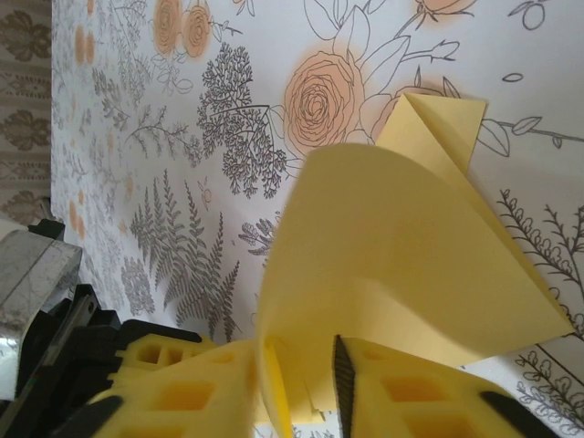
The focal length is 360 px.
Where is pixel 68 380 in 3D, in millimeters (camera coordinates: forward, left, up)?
(150, 96, -69)

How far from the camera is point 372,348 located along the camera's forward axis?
82 mm

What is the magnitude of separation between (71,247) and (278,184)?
0.08 meters

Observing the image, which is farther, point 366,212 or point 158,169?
point 158,169

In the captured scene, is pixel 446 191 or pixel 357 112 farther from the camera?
pixel 357 112

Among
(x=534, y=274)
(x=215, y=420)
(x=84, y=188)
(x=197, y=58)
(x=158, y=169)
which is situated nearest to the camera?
(x=215, y=420)

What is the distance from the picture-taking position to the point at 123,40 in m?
0.28

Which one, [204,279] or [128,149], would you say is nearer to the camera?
[204,279]

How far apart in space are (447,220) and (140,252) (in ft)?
0.83

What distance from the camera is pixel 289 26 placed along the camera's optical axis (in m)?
0.14

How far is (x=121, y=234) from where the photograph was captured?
1.034ft

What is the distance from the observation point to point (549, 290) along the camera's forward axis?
0.277ft

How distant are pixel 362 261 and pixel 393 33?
2.78 inches

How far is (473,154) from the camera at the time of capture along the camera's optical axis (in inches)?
3.74

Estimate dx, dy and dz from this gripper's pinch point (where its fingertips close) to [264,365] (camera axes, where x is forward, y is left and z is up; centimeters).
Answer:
(-0.3, 0.9, -0.2)

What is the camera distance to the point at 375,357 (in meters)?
0.08

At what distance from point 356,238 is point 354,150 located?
24mm

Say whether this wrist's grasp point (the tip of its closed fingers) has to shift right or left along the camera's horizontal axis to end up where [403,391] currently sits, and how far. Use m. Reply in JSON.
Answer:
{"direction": "right", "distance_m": 0.021}

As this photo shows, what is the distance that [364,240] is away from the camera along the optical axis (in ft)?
0.33

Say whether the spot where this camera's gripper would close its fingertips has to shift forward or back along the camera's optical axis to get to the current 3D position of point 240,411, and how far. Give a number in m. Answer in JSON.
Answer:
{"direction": "back", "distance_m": 0.030}

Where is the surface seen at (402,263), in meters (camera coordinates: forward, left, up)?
(0.100, -0.030, -0.012)

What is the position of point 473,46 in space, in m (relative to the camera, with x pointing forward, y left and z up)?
(0.093, -0.047, 0.045)

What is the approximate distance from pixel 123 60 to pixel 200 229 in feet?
0.56

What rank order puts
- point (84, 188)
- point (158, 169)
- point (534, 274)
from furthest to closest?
point (84, 188) → point (158, 169) → point (534, 274)

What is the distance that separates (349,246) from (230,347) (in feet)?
0.13

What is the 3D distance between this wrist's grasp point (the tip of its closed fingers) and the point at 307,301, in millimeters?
14

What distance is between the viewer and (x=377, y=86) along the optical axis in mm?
115
